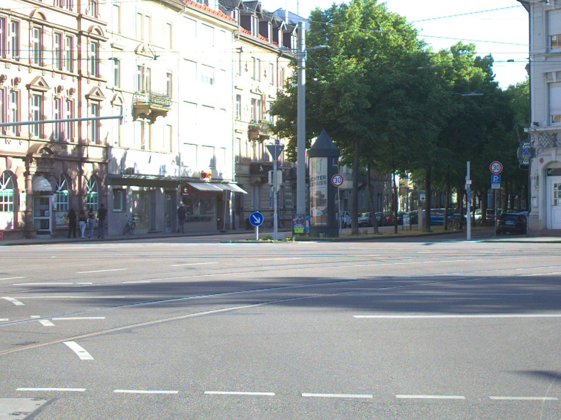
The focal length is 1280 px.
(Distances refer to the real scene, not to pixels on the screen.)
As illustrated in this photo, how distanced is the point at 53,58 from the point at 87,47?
405 centimetres

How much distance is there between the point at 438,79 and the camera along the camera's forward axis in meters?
68.5

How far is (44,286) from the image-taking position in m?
20.7

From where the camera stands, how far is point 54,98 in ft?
224

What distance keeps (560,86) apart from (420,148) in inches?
831

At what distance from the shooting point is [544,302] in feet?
58.4

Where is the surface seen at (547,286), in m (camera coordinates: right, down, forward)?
(4.35, 1.24, 20.76)

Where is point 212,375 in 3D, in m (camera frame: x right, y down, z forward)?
(-0.56, 1.34, 10.46)

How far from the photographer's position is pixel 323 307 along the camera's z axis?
16.7 m

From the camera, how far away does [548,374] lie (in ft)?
35.6

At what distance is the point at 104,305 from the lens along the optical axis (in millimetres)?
16909

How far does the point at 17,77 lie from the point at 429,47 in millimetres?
21822

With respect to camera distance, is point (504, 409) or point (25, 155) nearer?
point (504, 409)

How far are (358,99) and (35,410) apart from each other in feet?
186

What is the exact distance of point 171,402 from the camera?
359 inches

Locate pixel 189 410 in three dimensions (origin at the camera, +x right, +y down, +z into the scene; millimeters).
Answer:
(-622, 1363, 8722)

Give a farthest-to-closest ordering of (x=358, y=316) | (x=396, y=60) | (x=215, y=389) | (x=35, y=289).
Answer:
(x=396, y=60) > (x=35, y=289) > (x=358, y=316) > (x=215, y=389)

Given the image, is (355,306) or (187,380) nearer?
(187,380)

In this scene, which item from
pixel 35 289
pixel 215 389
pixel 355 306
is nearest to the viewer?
pixel 215 389

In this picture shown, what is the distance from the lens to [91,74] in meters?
72.3

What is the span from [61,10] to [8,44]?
6.22m

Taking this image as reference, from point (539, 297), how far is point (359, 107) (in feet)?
153

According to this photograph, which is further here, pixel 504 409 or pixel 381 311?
pixel 381 311
